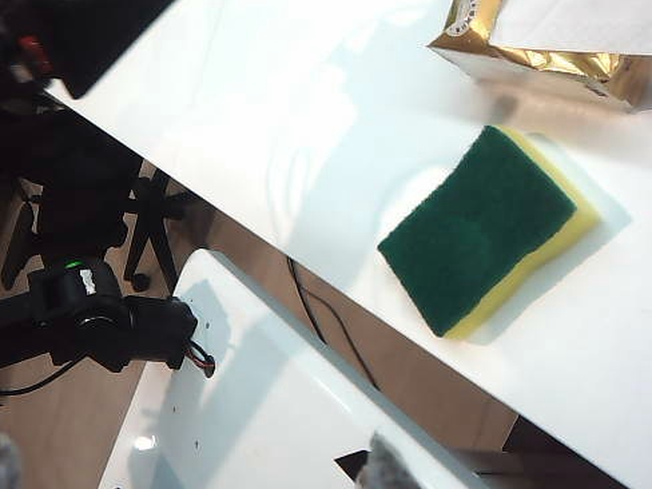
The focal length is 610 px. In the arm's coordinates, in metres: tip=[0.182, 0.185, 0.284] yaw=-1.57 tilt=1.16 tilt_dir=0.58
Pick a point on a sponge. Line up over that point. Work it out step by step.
Sponge: at (505, 211)
Where the gripper would land: right of the picture
Offset right in the picture: about -0.073 m
Offset up in the picture: about 0.106 m
Picture right, in the arm's axes = (cos(yaw), sin(yaw)) = (cos(-1.57), sin(-1.57)) = (0.001, -1.000)
Picture up, in the arm's axes = (-sin(yaw), cos(yaw)) = (1.000, 0.001)
Move = offset right * picture right + offset up * picture up = -0.073 * (0.001, -1.000) + 0.106 * (1.000, 0.001) = (0.106, 0.073) m
Target = tip + move = (0.182, 0.185) + (0.106, 0.073) = (0.288, 0.258) m
Length of the move = sqrt(0.106^2 + 0.073^2) = 0.129 m
Already lined up (within 0.02 m)? 0.129 >= 0.02, so no
